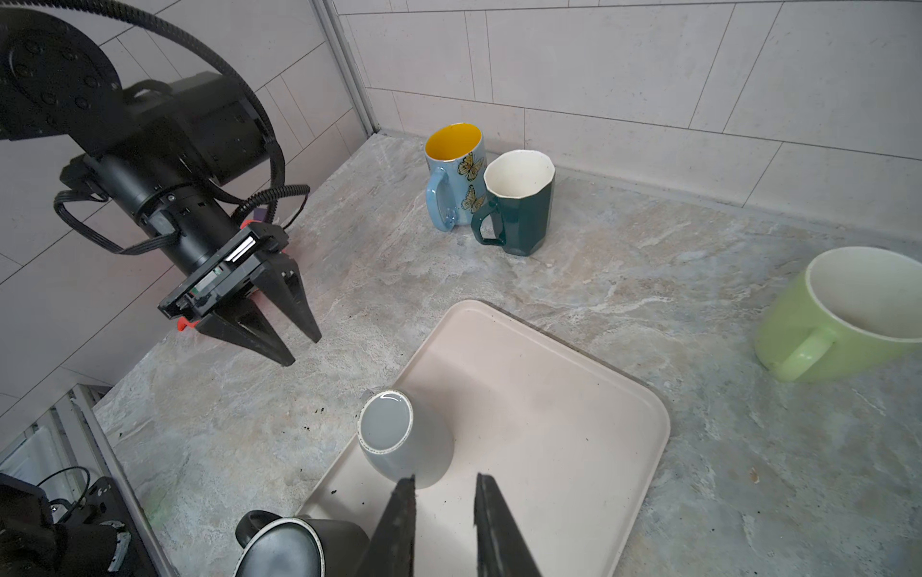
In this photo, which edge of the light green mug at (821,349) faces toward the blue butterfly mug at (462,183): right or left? left
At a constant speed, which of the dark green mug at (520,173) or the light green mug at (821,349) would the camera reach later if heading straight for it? the dark green mug
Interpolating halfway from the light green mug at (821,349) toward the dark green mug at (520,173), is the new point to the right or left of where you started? left
